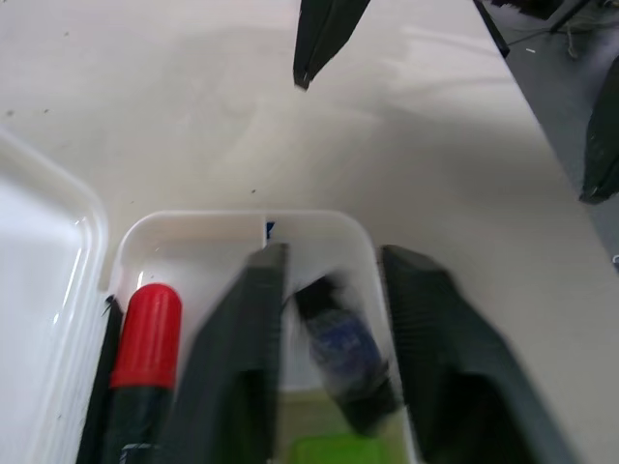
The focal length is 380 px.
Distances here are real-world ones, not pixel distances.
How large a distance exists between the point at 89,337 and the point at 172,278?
0.031 meters

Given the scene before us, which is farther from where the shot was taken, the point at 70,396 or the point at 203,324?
the point at 70,396

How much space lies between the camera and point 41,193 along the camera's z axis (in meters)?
0.133

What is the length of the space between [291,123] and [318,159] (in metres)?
0.026

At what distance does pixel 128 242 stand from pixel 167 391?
53mm

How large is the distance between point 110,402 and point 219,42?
0.611 feet

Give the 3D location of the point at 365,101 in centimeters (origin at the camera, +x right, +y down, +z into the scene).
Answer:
(2.9, -6.9, 19.6)

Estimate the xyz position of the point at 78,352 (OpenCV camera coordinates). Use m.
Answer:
(-0.071, 0.037, 0.117)

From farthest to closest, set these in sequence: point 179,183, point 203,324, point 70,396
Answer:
point 179,183 > point 70,396 > point 203,324

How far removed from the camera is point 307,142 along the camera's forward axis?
177mm

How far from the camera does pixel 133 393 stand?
105 millimetres

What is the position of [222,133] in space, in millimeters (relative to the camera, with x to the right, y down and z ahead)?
(-39, -46, 175)

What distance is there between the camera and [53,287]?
12.3 cm

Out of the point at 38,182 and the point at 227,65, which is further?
the point at 227,65

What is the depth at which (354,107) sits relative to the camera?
193mm

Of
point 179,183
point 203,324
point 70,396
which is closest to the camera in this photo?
point 203,324

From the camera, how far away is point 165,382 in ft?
0.361

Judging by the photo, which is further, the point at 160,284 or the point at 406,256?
the point at 160,284

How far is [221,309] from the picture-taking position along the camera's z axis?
0.231ft

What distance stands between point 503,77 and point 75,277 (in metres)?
0.239

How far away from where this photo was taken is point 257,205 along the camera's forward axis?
15.2cm

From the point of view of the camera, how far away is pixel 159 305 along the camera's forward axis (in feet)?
0.391
